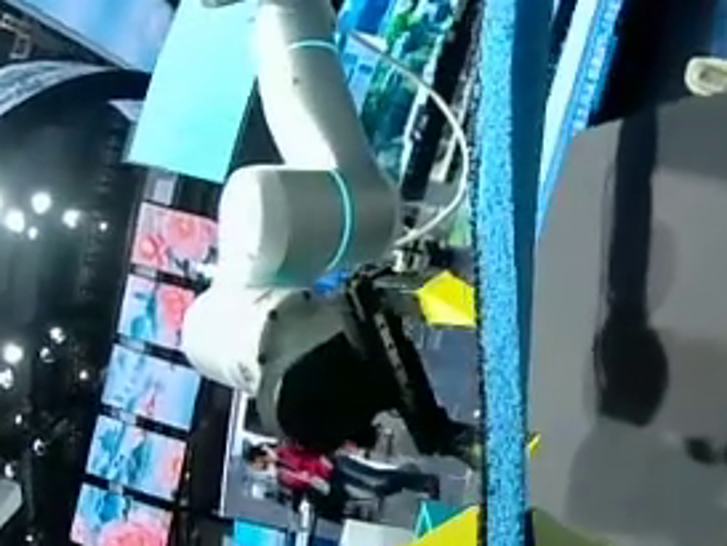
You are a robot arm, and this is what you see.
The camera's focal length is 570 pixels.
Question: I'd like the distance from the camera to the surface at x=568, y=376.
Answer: 70.6cm

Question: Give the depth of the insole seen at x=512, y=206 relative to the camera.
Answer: 7.5cm

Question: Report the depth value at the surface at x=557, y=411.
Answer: 71.6cm

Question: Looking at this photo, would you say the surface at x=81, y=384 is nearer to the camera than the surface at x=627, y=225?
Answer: nope

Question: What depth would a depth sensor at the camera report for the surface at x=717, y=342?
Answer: 41.1cm

